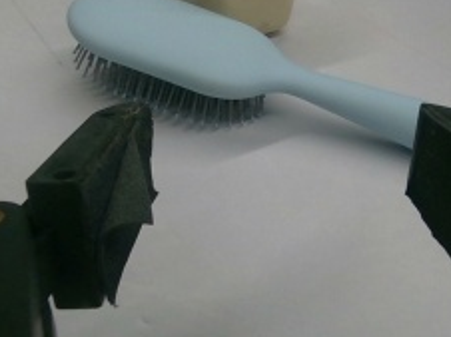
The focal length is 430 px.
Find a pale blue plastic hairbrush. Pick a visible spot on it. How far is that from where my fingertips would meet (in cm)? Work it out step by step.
Where the fingertips would meet: at (278, 143), depth ≈ 10.8 cm
Pale blue plastic hairbrush: at (184, 46), depth ≈ 22.1 cm
Ahead = object depth - fingertip depth = 22.1 - 10.8 = 11.3 cm
Right of the fingertips ≈ -4.3 cm
Down from the fingertips ≈ -5.4 cm
Distance = √(ahead² + right² + down²) = √(11.3² + (-4.3)² + (-5.4)²) = 13.2 cm
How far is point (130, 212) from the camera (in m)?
0.093
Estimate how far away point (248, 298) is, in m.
0.167
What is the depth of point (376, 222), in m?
0.205
